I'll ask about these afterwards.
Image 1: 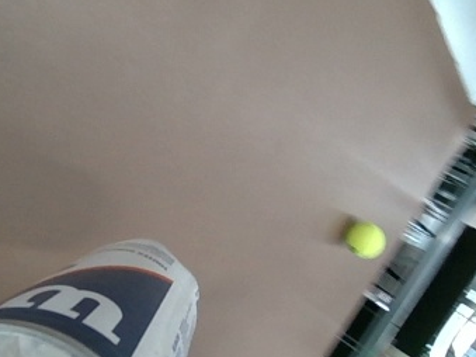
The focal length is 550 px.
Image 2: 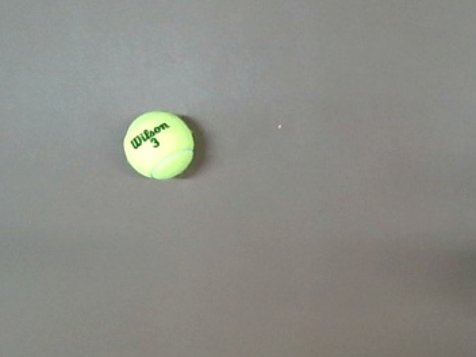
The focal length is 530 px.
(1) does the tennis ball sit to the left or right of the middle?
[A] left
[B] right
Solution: A
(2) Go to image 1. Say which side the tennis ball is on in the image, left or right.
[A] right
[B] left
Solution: A
